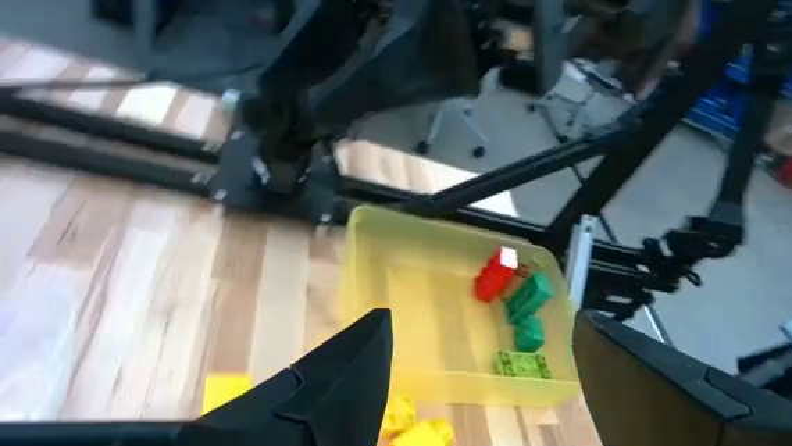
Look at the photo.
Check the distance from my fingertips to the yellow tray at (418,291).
407 mm
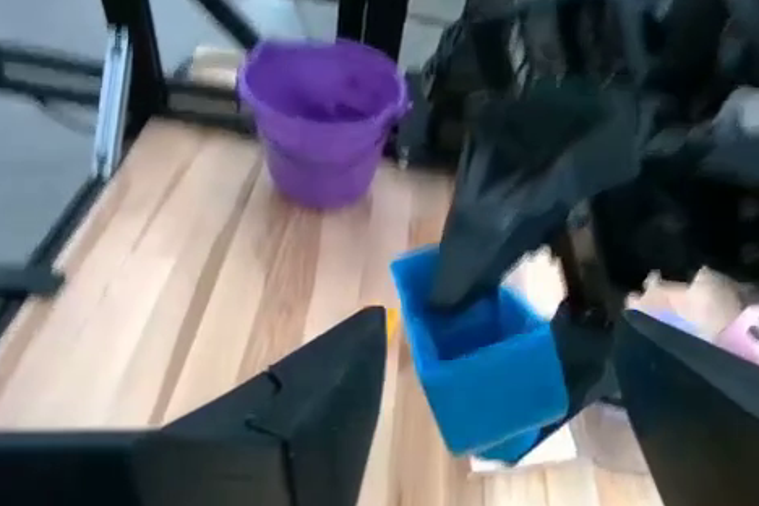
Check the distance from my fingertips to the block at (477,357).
18 mm
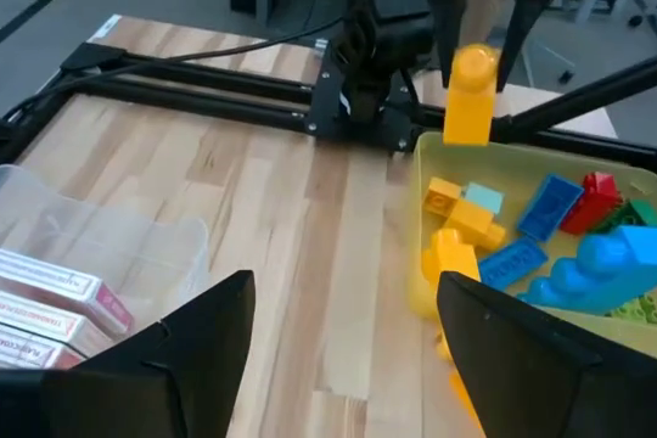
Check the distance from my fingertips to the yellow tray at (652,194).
437 mm
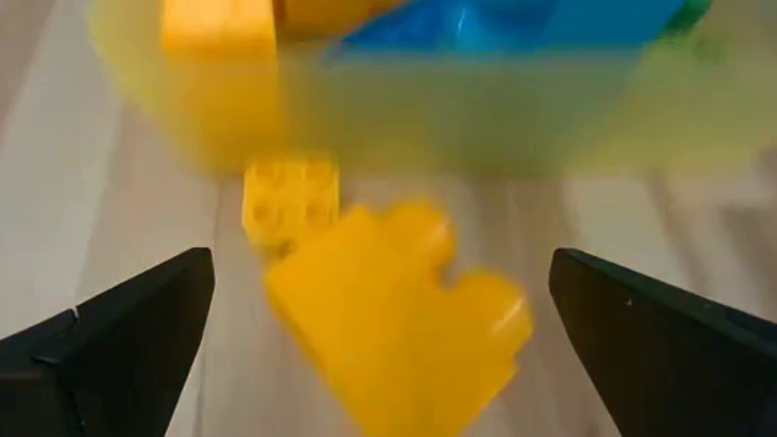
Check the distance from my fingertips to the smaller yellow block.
55 mm
